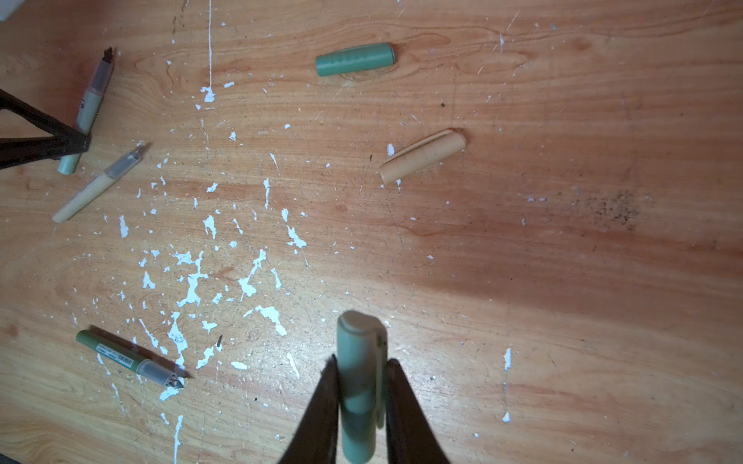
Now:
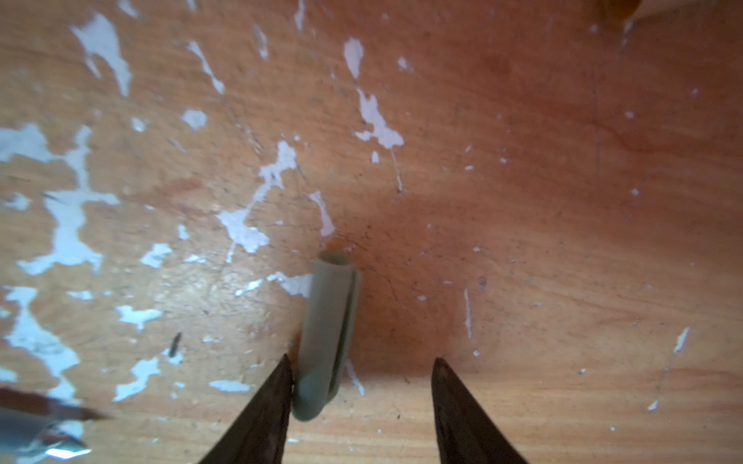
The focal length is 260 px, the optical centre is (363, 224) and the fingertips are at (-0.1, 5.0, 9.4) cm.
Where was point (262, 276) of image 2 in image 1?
[253, 307]
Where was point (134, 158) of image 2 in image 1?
[214, 260]
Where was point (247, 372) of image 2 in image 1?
[246, 358]
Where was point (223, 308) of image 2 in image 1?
[238, 323]
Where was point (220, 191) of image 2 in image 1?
[239, 270]
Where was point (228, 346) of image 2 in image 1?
[239, 343]
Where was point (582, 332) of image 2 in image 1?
[424, 347]
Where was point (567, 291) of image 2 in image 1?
[406, 318]
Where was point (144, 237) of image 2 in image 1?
[214, 290]
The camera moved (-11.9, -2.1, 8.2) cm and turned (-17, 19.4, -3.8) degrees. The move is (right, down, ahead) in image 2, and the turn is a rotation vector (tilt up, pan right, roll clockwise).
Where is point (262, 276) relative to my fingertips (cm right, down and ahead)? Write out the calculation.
In image 1: (253, 307)
Lens distortion: small
With the camera's turn undone = (253, 307) rotated by (17, -19.4, 3.8) degrees = (132, 224)
Shift in x = 132 - 262 = -130 px
Pixels from centre = 132 - 363 = -231 px
Depth = (focal length × move right - pixels from centre × move ahead) / shift = (260 × (-11.9) - (-231) × 8.2) / (-130) = (-3094 - (-1894.2)) / (-130) = -1199.8 / (-130) = 9.2 cm
Right of the camera = (x - centre x) × depth / focal length = (262 - 363) × 9.2 / 260 = -3.6 cm
Down from the camera = (y - centre y) × depth / focal length = (276 - 224) × 9.2 / 260 = 1.8 cm
From the fingertips = (right, down, depth) - fingertips = (-3.6, 1.8, 9.2) - (-0.1, 5.0, 9.4) = (-3.5, -3.2, -0.2) cm
Is that point where the fingertips would close? no
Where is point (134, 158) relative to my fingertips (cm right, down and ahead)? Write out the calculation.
In image 1: (214, 260)
Lens distortion: small
With the camera's turn undone = (214, 260) rotated by (17, -19.4, 3.8) degrees = (59, 163)
Shift in x = 59 - 134 = -75 px
Pixels from centre = 59 - 363 = -304 px
Depth = (focal length × move right - pixels from centre × move ahead) / shift = (260 × (-11.9) - (-304) × 8.2) / (-75) = (-3094 - (-2492.8)) / (-75) = -601.2 / (-75) = 8.0 cm
Right of the camera = (x - centre x) × depth / focal length = (134 - 363) × 8.0 / 260 = -7.0 cm
Down from the camera = (y - centre y) × depth / focal length = (158 - 224) × 8.0 / 260 = -2.0 cm
From the fingertips = (right, down, depth) - fingertips = (-7.0, -2.0, 8.0) - (-0.1, 5.0, 9.4) = (-6.9, -7.0, -1.4) cm
Is that point where the fingertips would close? no
